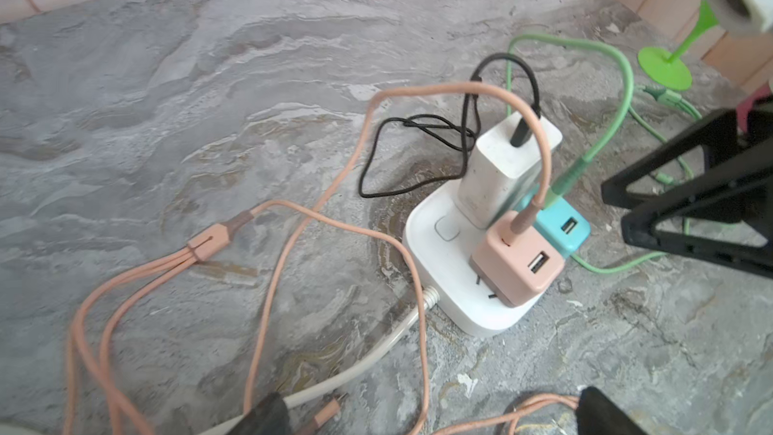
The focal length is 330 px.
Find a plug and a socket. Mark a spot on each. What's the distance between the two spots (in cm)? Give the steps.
Plug: at (520, 268), depth ≈ 16.8 cm
Socket: at (442, 238), depth ≈ 22.0 cm
Offset across the image ≈ 4.0 cm
Depth offset = 22.0 − 16.8 = 5.2 cm
Straight-line distance = √(offset across the image² + depth offset²) = √(4.0² + 5.2²) = 6.6 cm
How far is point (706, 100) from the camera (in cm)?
40.7
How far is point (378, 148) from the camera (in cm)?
28.0
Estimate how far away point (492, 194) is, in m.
0.197
